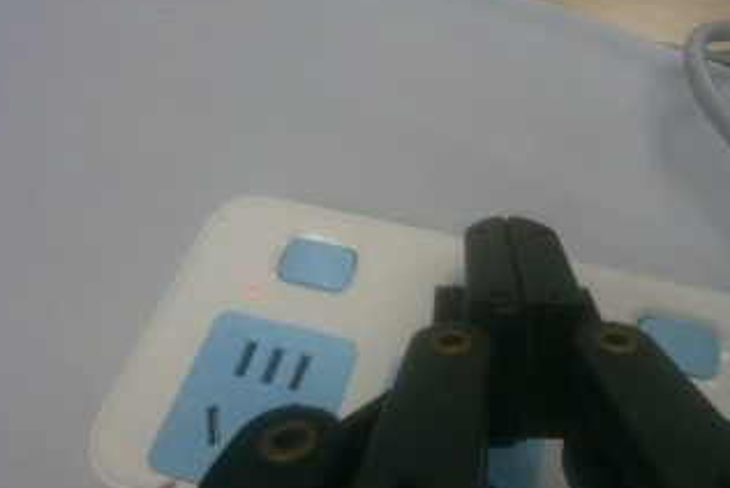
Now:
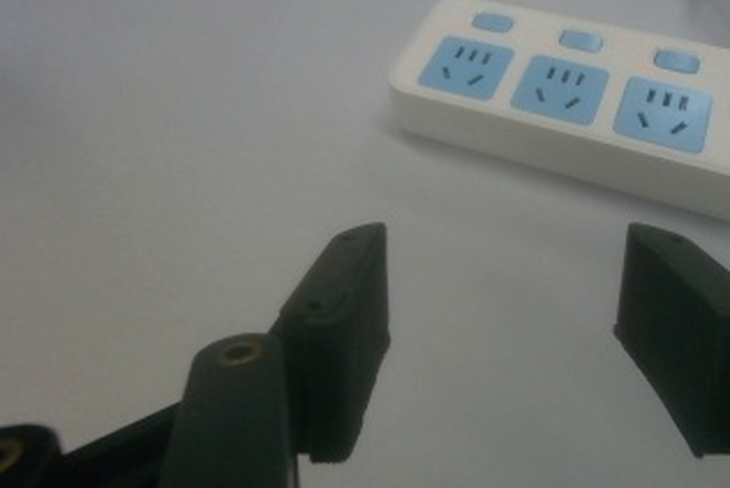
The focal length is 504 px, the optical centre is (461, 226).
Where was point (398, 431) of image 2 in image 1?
out of view
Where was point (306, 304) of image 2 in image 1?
on the gripper
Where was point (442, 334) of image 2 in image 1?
out of view
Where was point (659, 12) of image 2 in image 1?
[614, 152]
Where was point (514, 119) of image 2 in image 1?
out of view
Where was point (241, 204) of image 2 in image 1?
out of view
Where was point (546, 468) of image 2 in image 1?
out of view
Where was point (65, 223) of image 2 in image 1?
out of view
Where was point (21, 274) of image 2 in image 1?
out of view
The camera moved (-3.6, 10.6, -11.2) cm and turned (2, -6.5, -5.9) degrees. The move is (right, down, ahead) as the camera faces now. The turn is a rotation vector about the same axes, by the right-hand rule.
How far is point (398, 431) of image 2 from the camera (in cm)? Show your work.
In image 1: out of view, so can't triangulate
Estimated depth ≈ 17.0 cm
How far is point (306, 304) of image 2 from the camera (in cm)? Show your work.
In image 1: it moves with the camera, so can't triangulate
Estimated depth ≈ 7.3 cm
